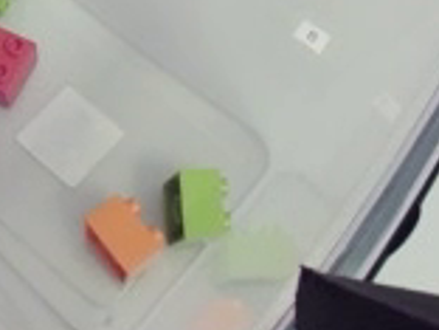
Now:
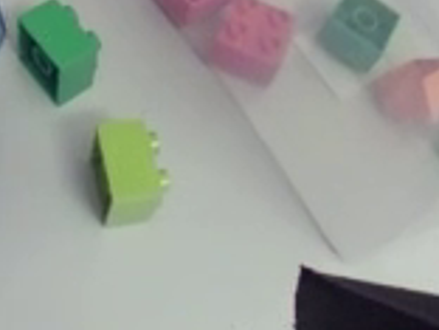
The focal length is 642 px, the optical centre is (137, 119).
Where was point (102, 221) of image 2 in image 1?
out of view
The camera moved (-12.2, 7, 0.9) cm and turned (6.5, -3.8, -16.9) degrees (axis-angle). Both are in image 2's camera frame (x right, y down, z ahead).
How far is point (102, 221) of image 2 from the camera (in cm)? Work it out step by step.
Match in image 1: out of view, so can't triangulate
Depth ~ 25.7 cm
